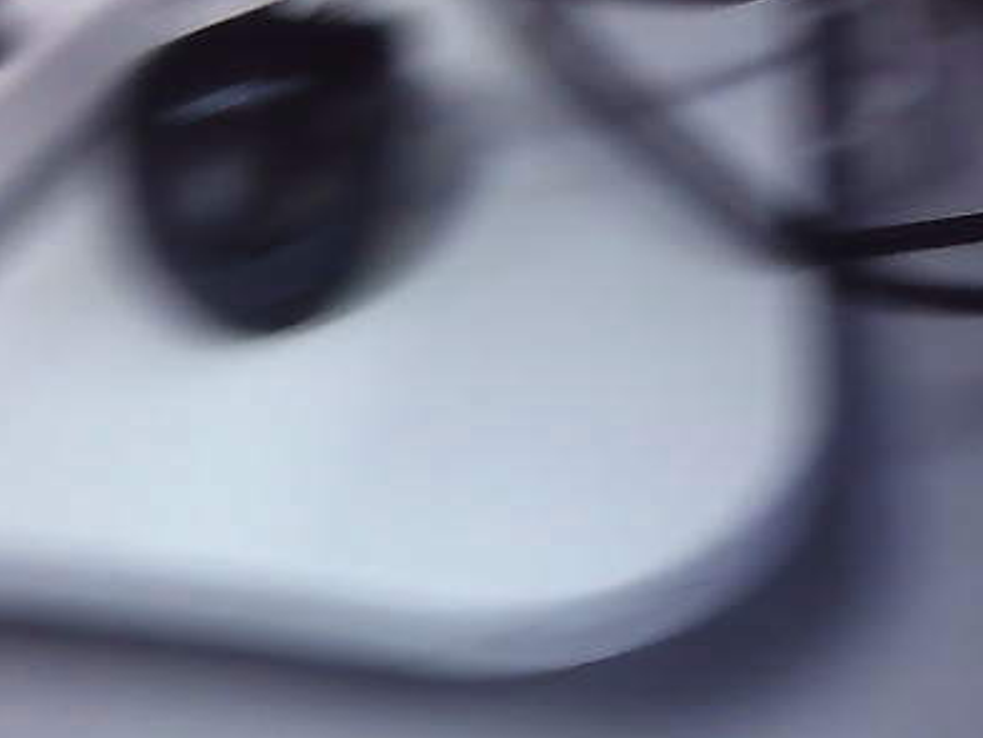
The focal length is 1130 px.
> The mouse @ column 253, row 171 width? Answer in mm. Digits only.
58
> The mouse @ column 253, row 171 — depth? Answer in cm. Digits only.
21.5
